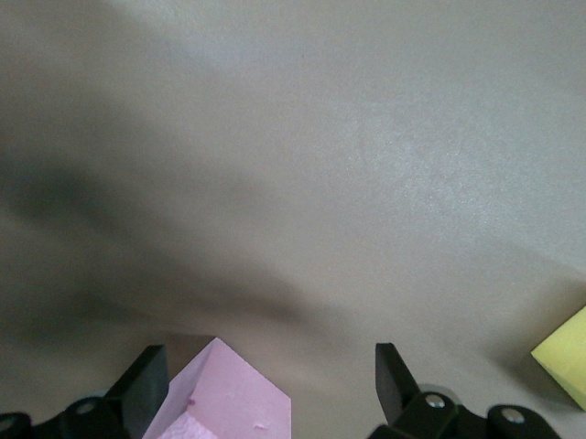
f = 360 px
The gripper, to aim squarely at the yellow block seen at (x=560, y=354), must move in the image down.
Counting only the direction the gripper points, the yellow block seen at (x=560, y=354) is ahead of the jaw tips by 2.5 centimetres.
From the hand's current position, the yellow block seen at (x=560, y=354) is to the right.
